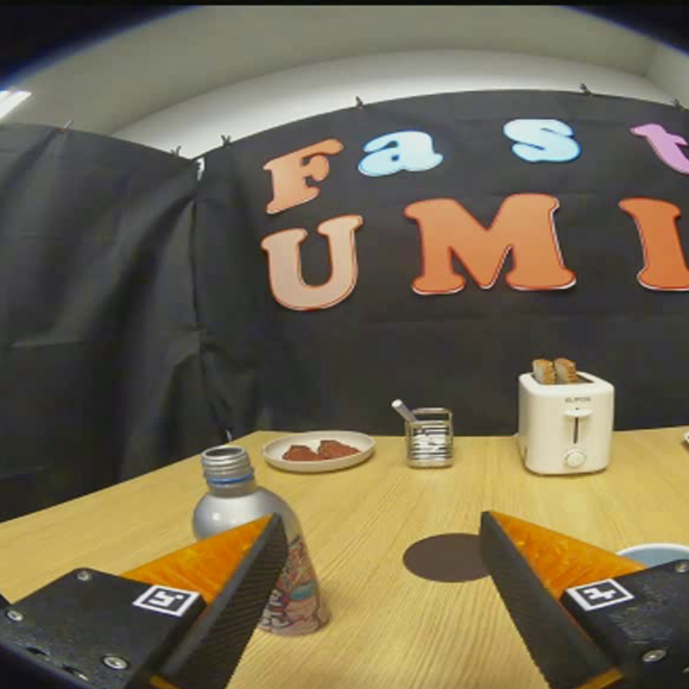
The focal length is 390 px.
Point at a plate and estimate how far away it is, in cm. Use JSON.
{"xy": [340, 436], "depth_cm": 80.1}
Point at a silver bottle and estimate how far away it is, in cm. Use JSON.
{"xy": [240, 501], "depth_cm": 20.0}
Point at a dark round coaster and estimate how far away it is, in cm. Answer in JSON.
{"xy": [446, 561], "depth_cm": 32.5}
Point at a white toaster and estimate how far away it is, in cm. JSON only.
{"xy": [562, 409], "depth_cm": 47.3}
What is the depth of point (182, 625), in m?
0.06
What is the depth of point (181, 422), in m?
1.10
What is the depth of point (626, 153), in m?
0.62
